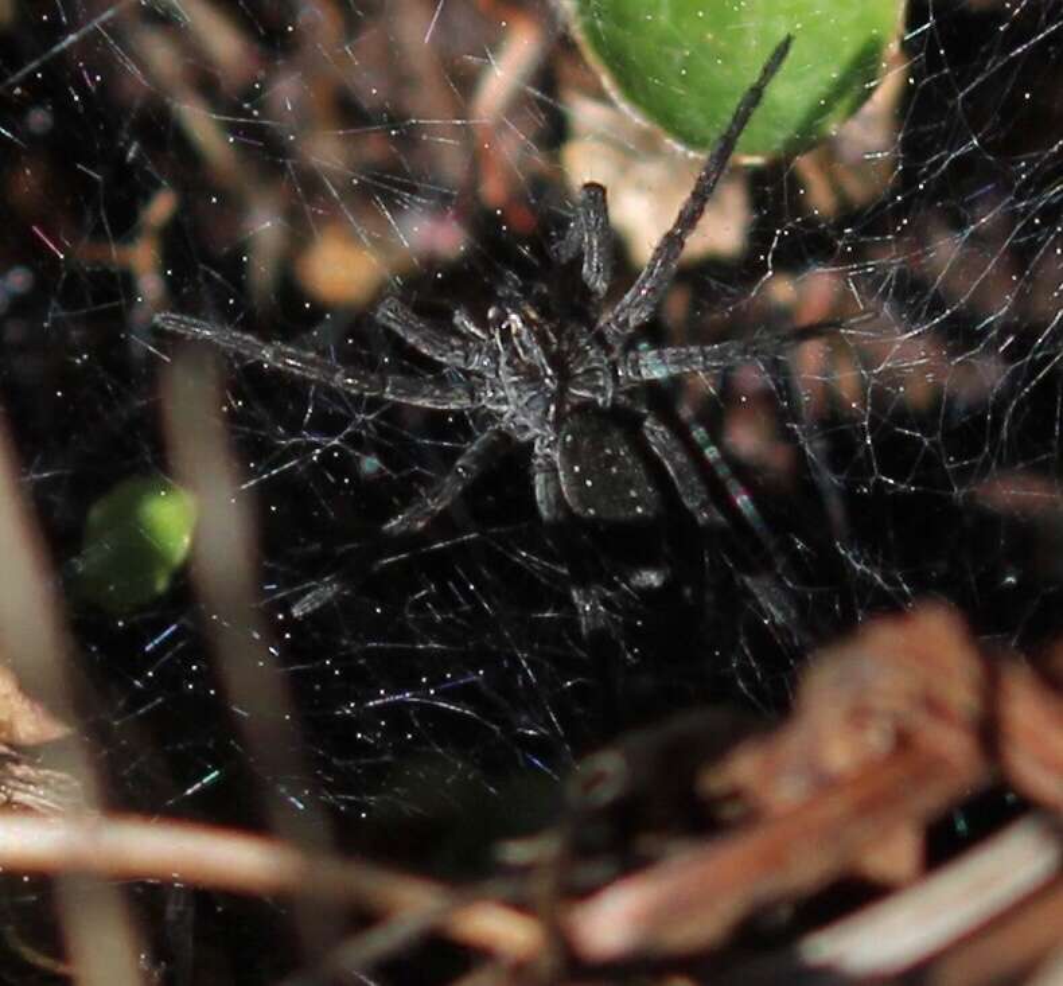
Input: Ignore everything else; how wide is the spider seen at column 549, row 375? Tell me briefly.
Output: It's about 0.026 m across.
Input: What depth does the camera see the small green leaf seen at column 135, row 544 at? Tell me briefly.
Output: 0.090 m from the camera.
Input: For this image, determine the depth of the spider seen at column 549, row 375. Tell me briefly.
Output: About 0.095 m from the camera.
